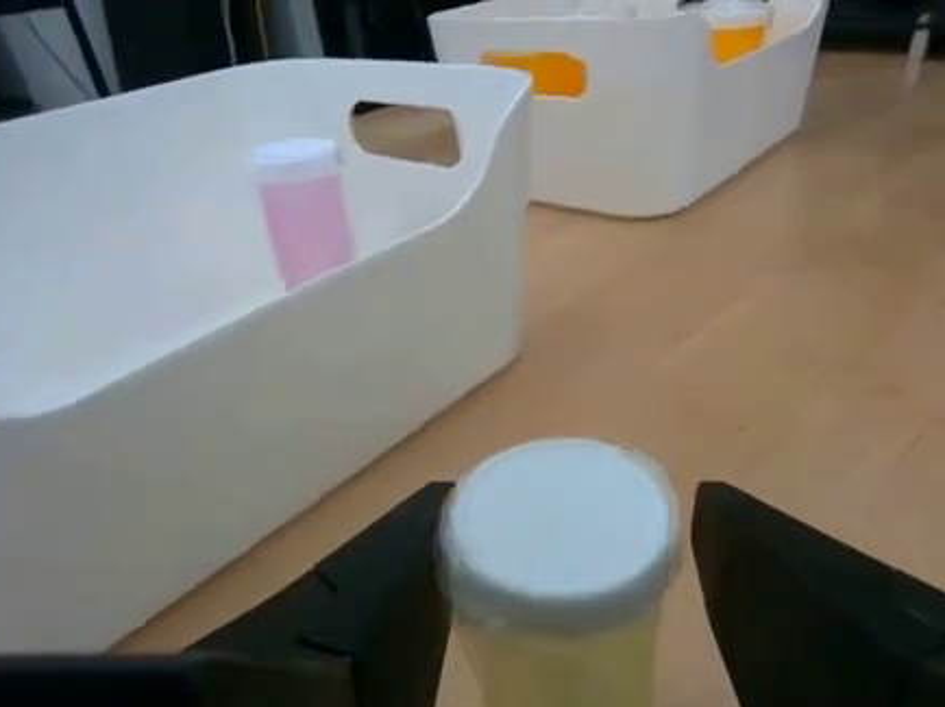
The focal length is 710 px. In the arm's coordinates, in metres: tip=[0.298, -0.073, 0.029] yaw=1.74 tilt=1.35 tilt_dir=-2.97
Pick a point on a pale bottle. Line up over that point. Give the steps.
Pale bottle: at (558, 571)
Spot straight below the gripper: (558, 673)
Error right in the picture ≈ -0.003 m
Error up in the picture ≈ -0.028 m, after correcting for the viewing angle (in raw pixels, the point is above the landing spot)
Picture right, in the arm's axes = (cos(yaw), sin(yaw)) = (cos(1.74), sin(1.74)) = (-0.168, 0.986)
Picture up, in the arm's axes = (-sin(yaw), cos(yaw)) = (-0.986, -0.168)
Move = error right × picture right + error up × picture up = -0.003 × (-0.168, 0.986) + (-0.028) × (-0.986, -0.168) = (0.028, 0.002) m
New position = tip + move = (0.298, -0.073) + (0.028, 0.002) = (0.326, -0.071) m
Distance to move = √(0.028² + 0.002²) = 0.028 m
Already lined up (within 0.02 m)? 0.028 ≥ 0.02, so no
